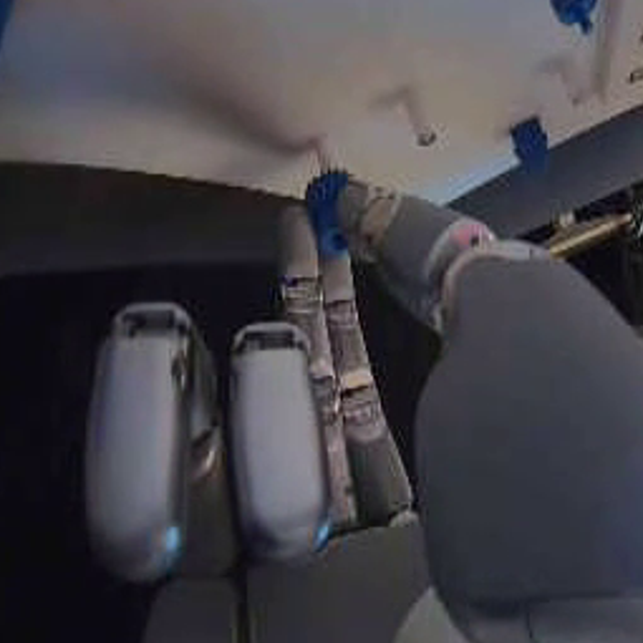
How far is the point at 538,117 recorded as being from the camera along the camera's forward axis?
16.1cm

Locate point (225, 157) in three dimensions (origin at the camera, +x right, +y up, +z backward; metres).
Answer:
(-0.041, 0.052, -0.133)

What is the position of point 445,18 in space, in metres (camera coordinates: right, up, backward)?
(0.036, 0.082, -0.092)

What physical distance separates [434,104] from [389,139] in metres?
0.028

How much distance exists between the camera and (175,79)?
9.0 cm

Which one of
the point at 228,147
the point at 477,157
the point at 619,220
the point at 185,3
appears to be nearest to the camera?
the point at 185,3

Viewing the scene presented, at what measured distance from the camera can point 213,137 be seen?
0.120 metres

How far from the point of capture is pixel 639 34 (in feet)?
0.274

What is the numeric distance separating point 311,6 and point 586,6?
8.5cm

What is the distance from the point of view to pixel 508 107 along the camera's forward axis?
149mm

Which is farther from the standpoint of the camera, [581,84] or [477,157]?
[477,157]

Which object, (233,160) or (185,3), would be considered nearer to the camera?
(185,3)

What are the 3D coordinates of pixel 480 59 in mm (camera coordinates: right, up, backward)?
(59, 87, -113)

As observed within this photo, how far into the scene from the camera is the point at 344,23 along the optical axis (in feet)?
0.293

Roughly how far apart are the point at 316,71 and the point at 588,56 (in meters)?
0.131

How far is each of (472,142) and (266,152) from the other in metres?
0.124

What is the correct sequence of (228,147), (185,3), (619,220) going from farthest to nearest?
(619,220) > (228,147) > (185,3)

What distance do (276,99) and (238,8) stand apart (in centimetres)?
3.7

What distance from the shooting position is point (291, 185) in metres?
0.170

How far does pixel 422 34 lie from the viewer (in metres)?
0.098

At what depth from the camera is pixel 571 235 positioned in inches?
50.05

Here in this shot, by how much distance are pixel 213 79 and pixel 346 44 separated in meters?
0.042

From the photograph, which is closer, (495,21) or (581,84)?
(495,21)
